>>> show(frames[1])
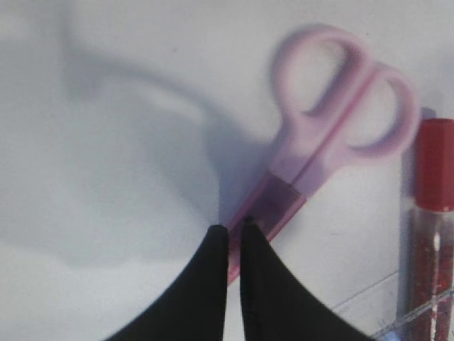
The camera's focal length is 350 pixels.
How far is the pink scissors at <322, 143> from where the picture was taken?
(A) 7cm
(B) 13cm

B

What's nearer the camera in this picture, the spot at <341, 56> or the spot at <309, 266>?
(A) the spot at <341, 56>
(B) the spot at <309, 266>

A

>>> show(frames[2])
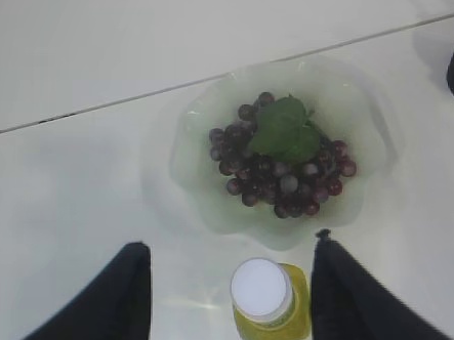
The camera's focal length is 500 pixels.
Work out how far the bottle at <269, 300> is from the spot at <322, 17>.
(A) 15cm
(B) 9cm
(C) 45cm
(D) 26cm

C

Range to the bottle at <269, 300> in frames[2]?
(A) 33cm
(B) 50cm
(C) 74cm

A

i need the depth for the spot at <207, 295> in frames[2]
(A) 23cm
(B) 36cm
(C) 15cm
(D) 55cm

D

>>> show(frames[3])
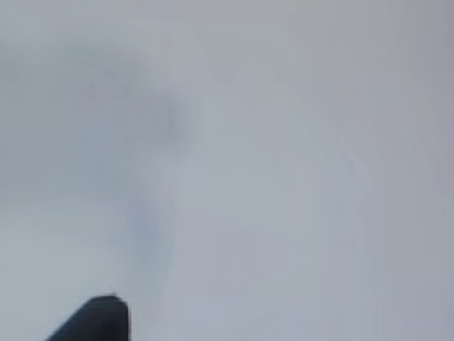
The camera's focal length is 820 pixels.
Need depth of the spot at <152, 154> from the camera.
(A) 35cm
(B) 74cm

A

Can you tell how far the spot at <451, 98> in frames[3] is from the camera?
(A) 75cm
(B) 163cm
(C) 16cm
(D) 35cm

D

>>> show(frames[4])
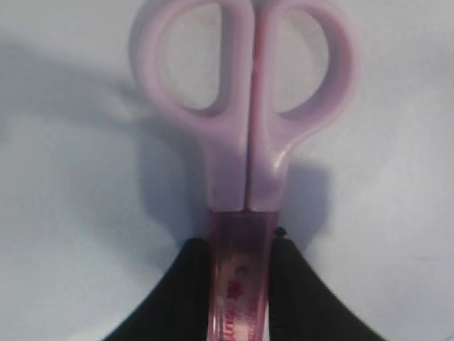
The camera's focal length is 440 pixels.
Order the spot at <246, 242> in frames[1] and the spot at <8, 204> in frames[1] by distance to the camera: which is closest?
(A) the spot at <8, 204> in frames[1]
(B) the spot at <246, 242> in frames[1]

B

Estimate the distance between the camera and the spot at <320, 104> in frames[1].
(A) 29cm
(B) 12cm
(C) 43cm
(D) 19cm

B

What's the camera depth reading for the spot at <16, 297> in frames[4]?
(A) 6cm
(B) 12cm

B

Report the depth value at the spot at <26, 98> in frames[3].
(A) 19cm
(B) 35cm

B

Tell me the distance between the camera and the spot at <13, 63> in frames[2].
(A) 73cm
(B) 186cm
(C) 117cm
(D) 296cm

A

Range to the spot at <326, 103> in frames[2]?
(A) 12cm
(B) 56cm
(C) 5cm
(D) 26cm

B

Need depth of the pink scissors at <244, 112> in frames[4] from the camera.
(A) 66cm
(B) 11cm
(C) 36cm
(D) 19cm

B

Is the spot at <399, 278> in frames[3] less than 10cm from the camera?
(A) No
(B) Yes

A

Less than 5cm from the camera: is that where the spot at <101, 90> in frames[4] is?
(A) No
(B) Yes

A

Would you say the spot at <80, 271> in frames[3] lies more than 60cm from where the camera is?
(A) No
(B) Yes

A

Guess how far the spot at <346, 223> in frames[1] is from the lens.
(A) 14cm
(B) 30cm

A

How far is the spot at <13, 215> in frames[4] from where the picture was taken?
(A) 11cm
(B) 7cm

A

